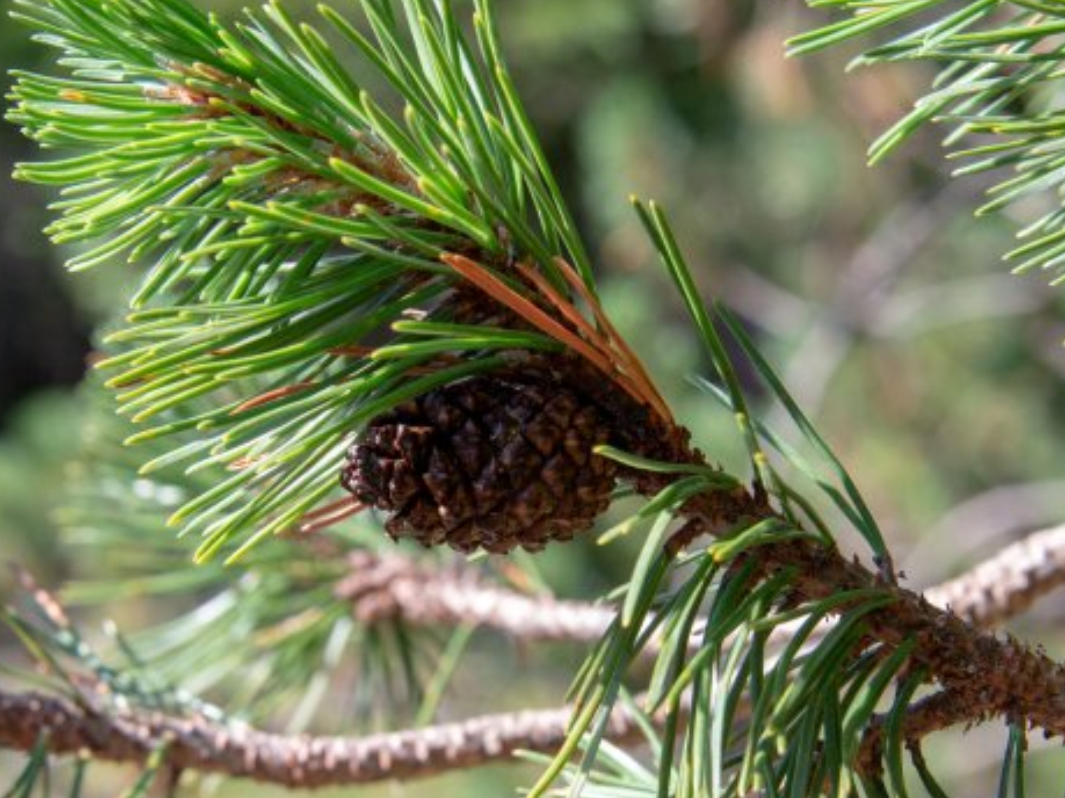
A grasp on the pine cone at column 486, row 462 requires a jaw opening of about 1 inch.
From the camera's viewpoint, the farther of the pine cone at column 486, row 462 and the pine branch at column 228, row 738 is the pine branch.
